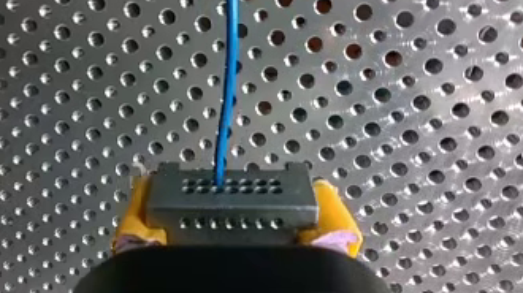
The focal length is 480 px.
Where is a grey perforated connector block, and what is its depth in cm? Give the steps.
Position in the image: (254, 211)
Edges: (148, 204), (316, 204)
Size in pixels = 316 - 148 = 168 px
Actual size ≈ 4.1 cm
Distance = focal length × actual size / size in pixels = 480 × 4.1 / 168 = 11.7 cm
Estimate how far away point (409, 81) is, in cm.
25.2
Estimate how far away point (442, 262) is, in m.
0.29
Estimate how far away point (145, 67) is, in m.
0.27
